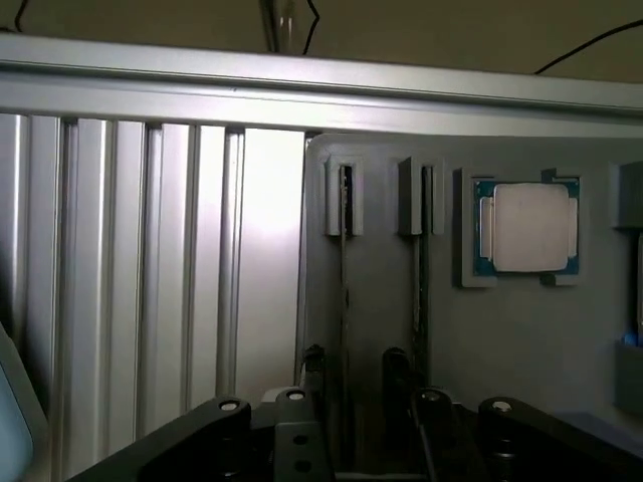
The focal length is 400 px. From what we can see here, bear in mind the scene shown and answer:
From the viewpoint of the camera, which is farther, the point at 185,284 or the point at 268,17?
the point at 268,17

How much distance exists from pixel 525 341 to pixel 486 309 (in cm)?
2.7

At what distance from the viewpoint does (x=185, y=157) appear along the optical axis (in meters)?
0.196

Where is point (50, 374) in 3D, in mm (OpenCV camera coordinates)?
(-133, 63, 193)

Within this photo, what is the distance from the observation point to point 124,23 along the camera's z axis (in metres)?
1.004

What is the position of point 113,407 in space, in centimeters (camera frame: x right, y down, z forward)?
(-10.5, 8.2, 19.7)

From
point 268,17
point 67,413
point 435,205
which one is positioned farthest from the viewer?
point 268,17

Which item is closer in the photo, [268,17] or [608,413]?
[608,413]

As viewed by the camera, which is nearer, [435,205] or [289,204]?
[435,205]

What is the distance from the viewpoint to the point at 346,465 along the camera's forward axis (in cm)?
17.7

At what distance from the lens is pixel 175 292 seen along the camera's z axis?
0.198 meters

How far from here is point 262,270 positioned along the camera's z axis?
0.200m

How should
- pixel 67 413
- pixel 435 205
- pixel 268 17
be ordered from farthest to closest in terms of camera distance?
pixel 268 17 > pixel 67 413 > pixel 435 205

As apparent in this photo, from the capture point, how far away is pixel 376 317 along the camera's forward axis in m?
0.194

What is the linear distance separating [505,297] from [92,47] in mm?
238

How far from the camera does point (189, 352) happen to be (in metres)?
0.200

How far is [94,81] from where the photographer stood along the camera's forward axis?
19.4 centimetres

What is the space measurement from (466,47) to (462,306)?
1098mm

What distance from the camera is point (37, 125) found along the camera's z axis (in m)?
0.190

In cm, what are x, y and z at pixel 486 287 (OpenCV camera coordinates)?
(8.4, 2.1, 19.8)

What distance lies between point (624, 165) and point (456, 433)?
185 millimetres

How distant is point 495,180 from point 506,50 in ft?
3.656

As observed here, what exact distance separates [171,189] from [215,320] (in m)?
0.070
